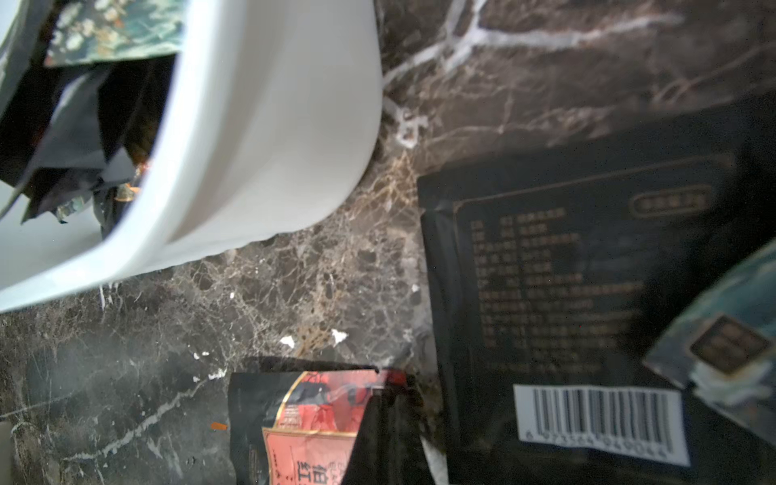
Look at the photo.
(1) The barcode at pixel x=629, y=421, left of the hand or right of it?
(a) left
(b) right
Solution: b
